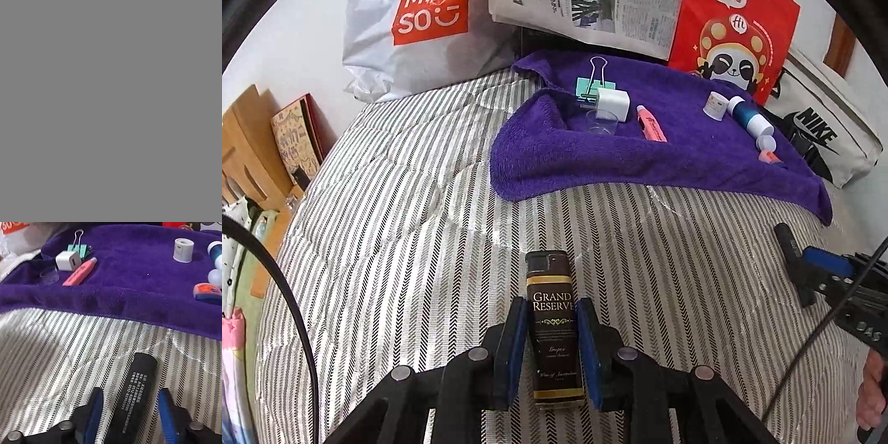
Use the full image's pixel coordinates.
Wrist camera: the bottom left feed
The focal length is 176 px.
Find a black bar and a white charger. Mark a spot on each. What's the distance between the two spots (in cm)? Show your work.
Black bar: at (134, 399), depth ~ 12.5 cm
White charger: at (68, 261), depth ~ 22.0 cm
Difference across the image ~ 18.7 cm
Depth difference = 22.0 - 12.5 = 9.5 cm
Straight-line distance = sqrt(difference across the image**2 + depth difference**2) = sqrt(18.7**2 + 9.5**2) = 21.0 cm
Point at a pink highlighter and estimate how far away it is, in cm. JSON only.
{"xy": [79, 273], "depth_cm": 21.2}
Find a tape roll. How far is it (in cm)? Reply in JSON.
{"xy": [183, 250], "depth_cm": 21.7}
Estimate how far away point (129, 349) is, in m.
0.16
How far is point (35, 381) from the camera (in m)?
0.15
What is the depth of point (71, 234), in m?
0.28
